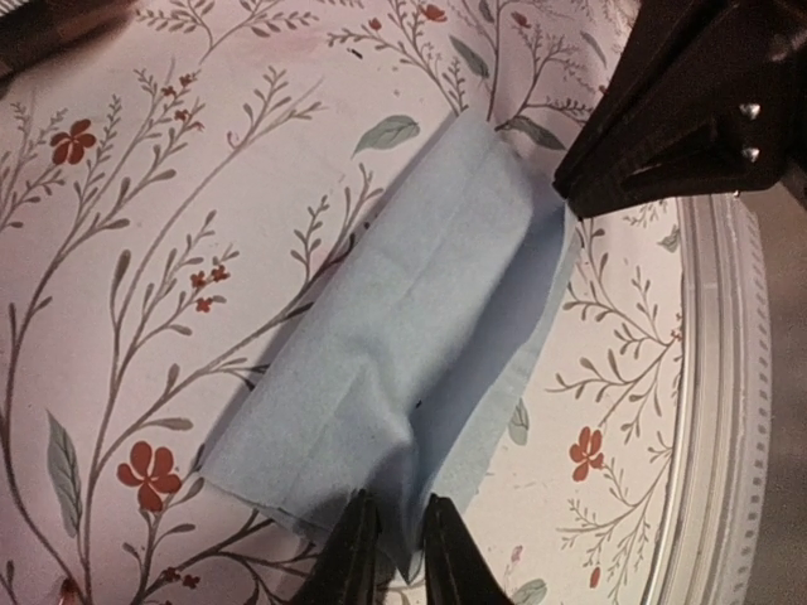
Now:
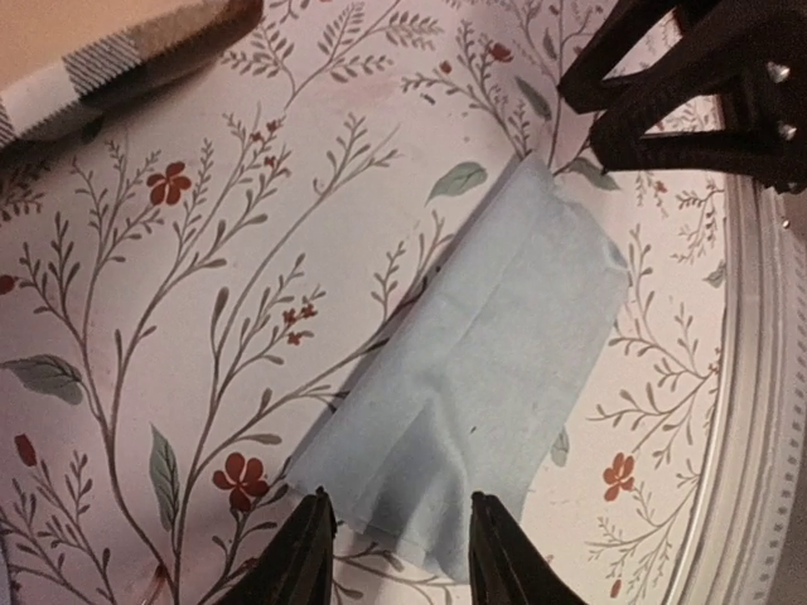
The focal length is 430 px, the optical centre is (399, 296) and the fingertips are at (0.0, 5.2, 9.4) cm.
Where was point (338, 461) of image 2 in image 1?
[261, 446]
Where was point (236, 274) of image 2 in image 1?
[139, 234]
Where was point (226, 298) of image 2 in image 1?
[128, 261]
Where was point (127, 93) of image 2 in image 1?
[36, 51]
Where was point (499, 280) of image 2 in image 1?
[445, 233]
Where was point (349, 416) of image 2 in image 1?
[271, 391]
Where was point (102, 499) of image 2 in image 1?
[1, 502]
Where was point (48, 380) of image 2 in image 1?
out of view
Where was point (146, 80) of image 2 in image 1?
[55, 36]
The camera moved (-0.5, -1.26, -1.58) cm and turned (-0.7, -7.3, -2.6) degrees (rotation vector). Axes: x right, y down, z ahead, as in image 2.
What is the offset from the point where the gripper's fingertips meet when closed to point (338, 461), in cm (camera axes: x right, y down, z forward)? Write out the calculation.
Same point in image 1: (261, 446)
Lens distortion: significant, but it mostly cancels in the depth
Corrected for the turn = (261, 446) rotated by (0.7, 7.3, 2.6) degrees = (314, 430)
Disparity in y = 430 - 461 = -31 px
Pixels from centre = 430 - 296 = 134 px
Depth = (focal length × move down - pixels from centre × move ahead) / disparity = (430 × (-1.26) - 134 × (-1.58)) / (-31) = (-541.8 - (-211.72)) / (-31) = -330.08 / (-31) = 10.6 cm
Right of the camera ≈ -1.6 cm
Down from the camera ≈ 4.3 cm
Offset = (right, down, depth) - fingertips = (-1.6, 4.3, 10.6) - (0.0, 5.2, 9.4) = (-1.6, -0.9, 1.2) cm
Would closing now pinch that exact spot? maybe
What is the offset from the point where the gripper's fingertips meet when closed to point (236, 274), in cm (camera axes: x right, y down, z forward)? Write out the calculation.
Same point in image 1: (139, 234)
Lens distortion: too large to triangulate
Depth ≈ 11.5 cm
Right of the camera ≈ -4.6 cm
Down from the camera ≈ -0.6 cm
Offset = (right, down, depth) - fingertips = (-4.6, -0.6, 11.5) - (0.0, 5.2, 9.4) = (-4.6, -5.8, 2.1) cm
Would closing now pinch that exact spot? no
